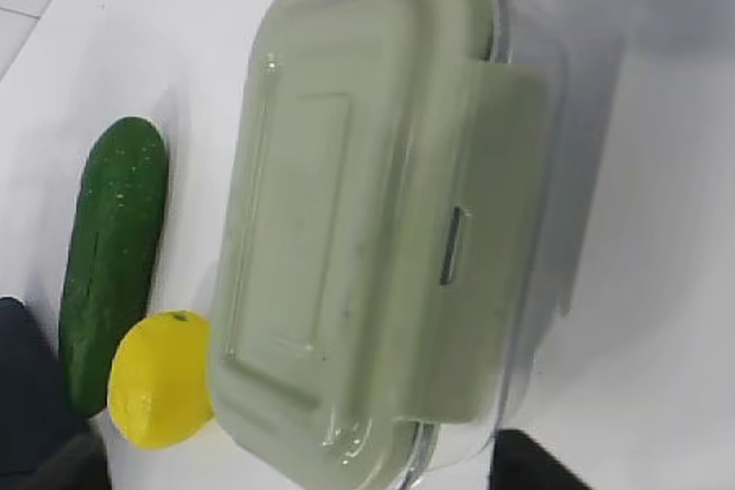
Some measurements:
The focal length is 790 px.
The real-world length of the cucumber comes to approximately 17 centimeters.
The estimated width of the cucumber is 4 centimeters.
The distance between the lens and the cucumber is 42 centimeters.
